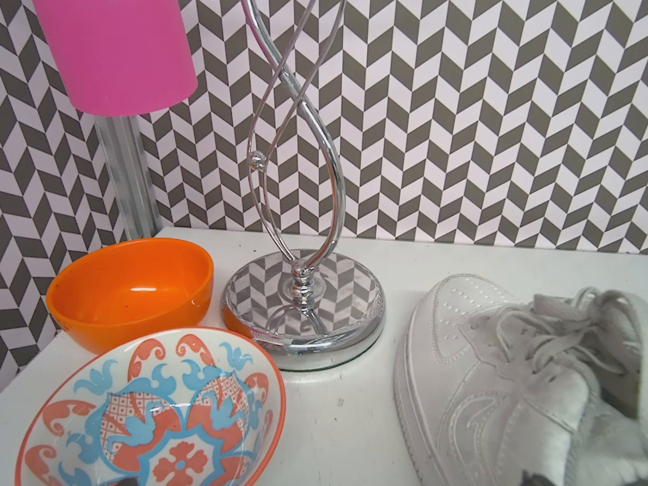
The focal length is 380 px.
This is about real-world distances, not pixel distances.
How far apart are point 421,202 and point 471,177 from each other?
0.061 metres

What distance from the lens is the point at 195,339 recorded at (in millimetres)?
249

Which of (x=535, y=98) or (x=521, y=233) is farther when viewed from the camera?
(x=521, y=233)

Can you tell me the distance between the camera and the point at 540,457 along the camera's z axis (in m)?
0.136

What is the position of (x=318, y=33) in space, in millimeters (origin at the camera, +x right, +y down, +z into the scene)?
(-6, -202, 405)

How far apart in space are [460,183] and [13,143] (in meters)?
0.462

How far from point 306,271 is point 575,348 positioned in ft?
0.695

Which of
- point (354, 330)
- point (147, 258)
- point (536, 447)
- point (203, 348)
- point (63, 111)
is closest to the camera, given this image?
point (536, 447)

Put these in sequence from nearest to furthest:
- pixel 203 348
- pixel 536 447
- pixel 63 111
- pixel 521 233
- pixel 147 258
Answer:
pixel 536 447 < pixel 203 348 < pixel 147 258 < pixel 63 111 < pixel 521 233

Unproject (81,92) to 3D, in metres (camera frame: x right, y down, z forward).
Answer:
(-0.159, -0.091, 0.245)

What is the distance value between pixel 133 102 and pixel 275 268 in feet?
0.609

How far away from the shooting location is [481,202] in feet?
1.542

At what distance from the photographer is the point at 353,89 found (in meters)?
0.427

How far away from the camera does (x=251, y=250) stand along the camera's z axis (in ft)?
1.511

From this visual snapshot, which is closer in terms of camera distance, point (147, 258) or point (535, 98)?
point (147, 258)

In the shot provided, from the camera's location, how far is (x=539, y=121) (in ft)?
1.409

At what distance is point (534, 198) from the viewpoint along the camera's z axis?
464 millimetres

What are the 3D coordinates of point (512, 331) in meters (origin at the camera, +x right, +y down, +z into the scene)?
(0.100, 0.045, 0.206)

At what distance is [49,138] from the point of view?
1.243 feet

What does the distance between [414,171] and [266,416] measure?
335 millimetres

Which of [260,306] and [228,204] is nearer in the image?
[260,306]

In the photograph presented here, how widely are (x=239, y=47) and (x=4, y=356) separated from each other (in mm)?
364

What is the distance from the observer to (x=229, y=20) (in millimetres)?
403
